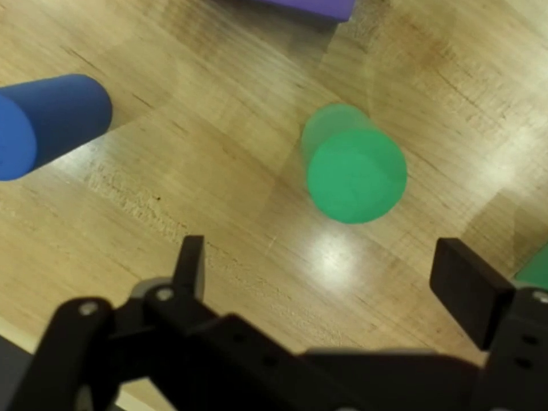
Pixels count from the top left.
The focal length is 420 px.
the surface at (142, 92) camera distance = 0.234 meters
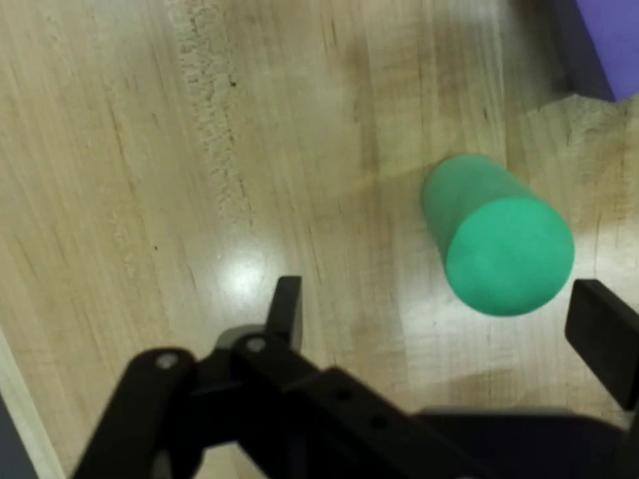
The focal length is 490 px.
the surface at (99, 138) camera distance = 0.231 meters
